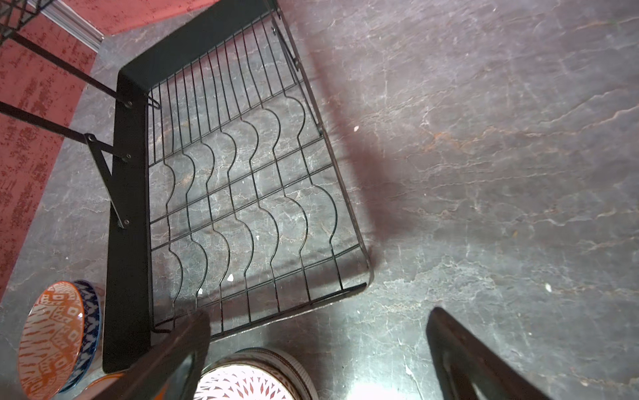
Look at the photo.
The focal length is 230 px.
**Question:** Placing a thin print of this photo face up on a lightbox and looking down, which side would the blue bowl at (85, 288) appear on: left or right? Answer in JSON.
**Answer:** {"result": "left"}

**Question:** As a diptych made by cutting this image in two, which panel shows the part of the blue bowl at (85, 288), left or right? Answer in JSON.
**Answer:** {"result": "left"}

